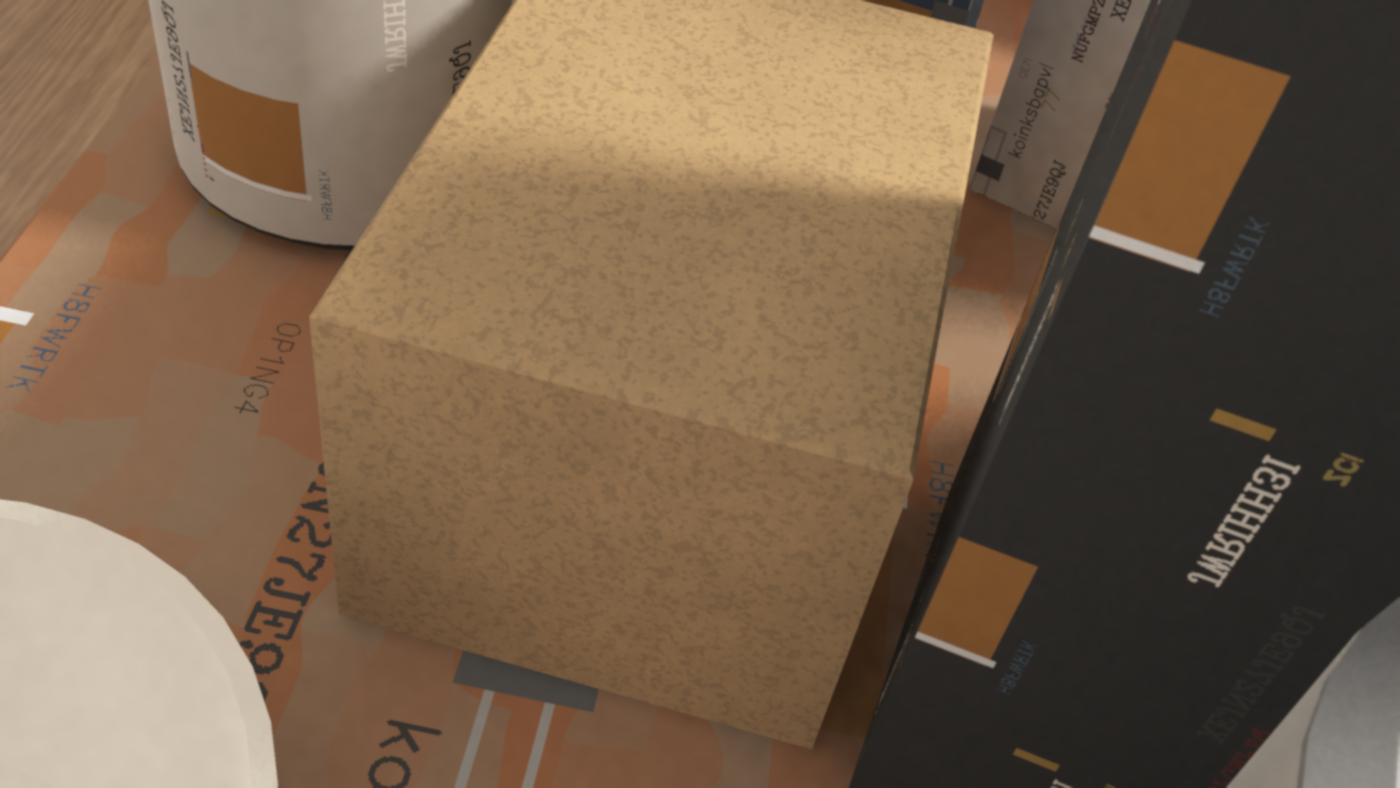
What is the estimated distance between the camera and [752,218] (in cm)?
20.0

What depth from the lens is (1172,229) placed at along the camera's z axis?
0.128 metres

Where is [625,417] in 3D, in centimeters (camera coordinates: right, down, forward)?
(-0.9, 0.3, 17.6)

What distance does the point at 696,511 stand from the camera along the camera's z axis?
0.608ft

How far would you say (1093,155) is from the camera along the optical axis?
0.183m

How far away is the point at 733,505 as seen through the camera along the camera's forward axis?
18.3cm

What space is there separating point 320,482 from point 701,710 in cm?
7.7

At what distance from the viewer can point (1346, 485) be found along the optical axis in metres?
0.140

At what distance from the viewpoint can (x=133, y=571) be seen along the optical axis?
18.9cm

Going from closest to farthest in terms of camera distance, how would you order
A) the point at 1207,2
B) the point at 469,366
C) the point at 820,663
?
1. the point at 1207,2
2. the point at 469,366
3. the point at 820,663

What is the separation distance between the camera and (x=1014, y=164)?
31.2 centimetres

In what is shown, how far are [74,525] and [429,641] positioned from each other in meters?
0.057

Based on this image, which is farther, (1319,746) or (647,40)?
(647,40)

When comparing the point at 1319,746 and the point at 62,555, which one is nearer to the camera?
the point at 1319,746

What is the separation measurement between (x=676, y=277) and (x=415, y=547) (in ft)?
0.186

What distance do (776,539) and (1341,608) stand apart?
2.68 inches

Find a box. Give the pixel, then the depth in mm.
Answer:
(653, 345), 180 mm

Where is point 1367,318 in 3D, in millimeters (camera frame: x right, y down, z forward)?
(60, -7, 127)
